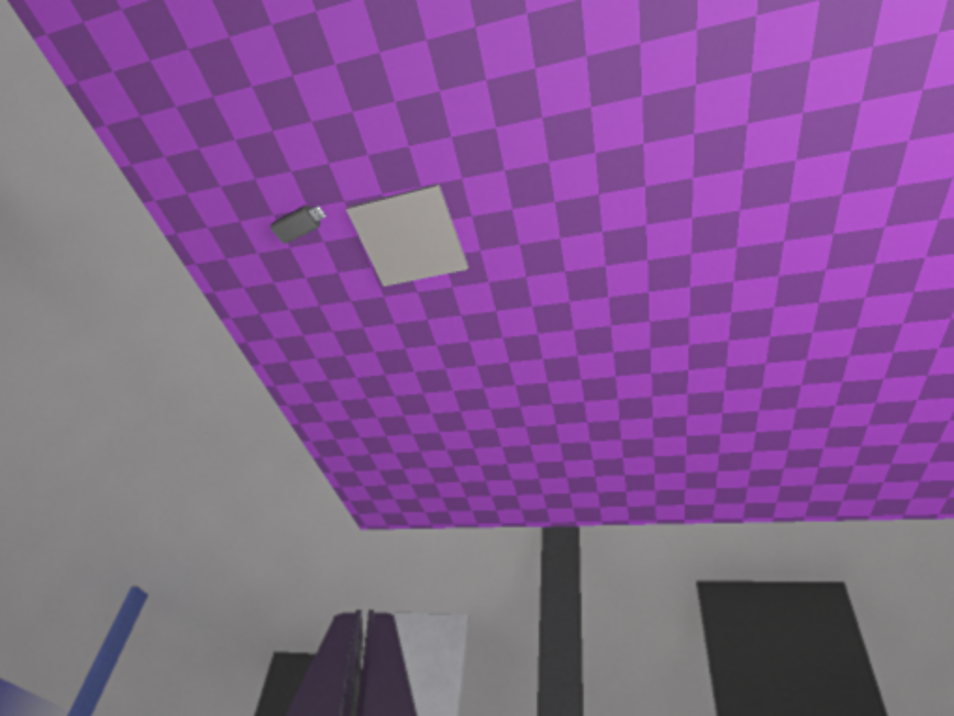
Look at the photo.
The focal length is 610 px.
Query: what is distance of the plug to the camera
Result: 0.36 m
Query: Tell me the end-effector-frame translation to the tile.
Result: Right 0.00 m, up 0.01 m, forward 0.28 m
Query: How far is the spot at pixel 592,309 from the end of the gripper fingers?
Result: 0.31 m
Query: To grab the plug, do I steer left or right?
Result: Left
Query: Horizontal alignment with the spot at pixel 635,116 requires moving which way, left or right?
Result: Right
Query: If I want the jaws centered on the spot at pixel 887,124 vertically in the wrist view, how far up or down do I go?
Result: Up 0.07 m
